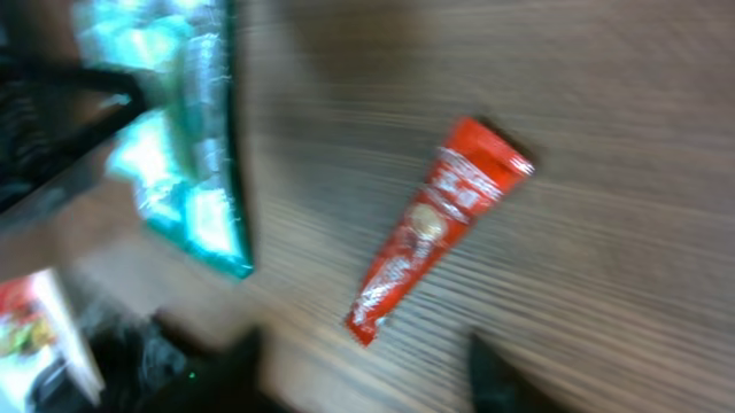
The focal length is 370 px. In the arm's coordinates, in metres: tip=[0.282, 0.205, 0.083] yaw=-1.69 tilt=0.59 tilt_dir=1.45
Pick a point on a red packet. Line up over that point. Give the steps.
Red packet: at (478, 170)
Where the gripper would land: (481, 213)
Error right in the image: about -0.003 m
Error up in the image: about 0.020 m
Image right, in the arm's axes = (cos(yaw), sin(yaw)) = (cos(-1.69), sin(-1.69)) = (-0.119, -0.993)
Image up, in the arm's axes = (-sin(yaw), cos(yaw)) = (0.993, -0.119)
Move = error right * image right + error up * image up = -0.003 * (-0.119, -0.993) + 0.020 * (0.993, -0.119) = (0.020, 0.001) m
Target = tip + move = (0.282, 0.205) + (0.020, 0.001) = (0.302, 0.206) m
Length of the move = sqrt(0.020^2 + 0.001^2) = 0.02002 m
Lined up to begin with (within 0.02 m)? 0.02002 >= 0.02, so no
